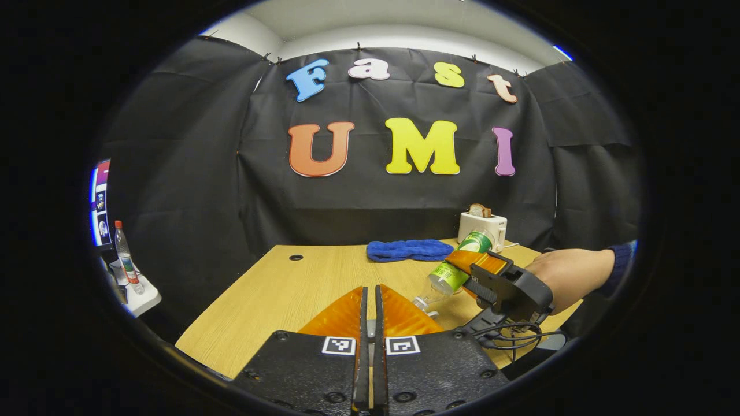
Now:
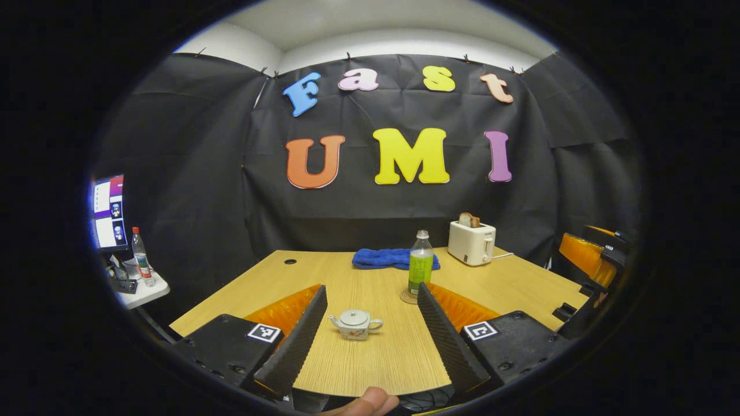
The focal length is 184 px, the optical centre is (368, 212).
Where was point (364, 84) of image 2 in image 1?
[375, 73]
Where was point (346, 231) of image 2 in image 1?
[355, 223]
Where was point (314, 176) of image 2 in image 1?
[321, 163]
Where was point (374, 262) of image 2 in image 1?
[392, 254]
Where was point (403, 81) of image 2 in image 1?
[414, 73]
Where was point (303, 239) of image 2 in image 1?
[305, 232]
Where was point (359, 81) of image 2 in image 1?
[370, 70]
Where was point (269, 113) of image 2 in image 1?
[270, 98]
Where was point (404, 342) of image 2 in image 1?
hidden
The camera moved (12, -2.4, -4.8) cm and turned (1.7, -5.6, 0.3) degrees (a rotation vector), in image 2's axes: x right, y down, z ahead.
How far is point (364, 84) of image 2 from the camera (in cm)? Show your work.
In image 1: (375, 73)
Lens distortion: too large to triangulate
Depth ≈ 78.2 cm
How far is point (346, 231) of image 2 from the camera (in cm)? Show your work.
In image 1: (355, 223)
Lens distortion: small
Corrected for the turn = (355, 223) rotated by (-1.7, 5.6, -0.3) degrees = (373, 228)
Parallax in x = 373 - 346 = 27 px
Pixels from centre = 373 - 368 = 5 px
Depth = (focal length × move right - pixels from centre × move ahead) / parallax = (184 × 12 - 5 × (-4.8)) / 27 = (2208 - (-24)) / 27 = 2232 / 27 = 82.7 cm
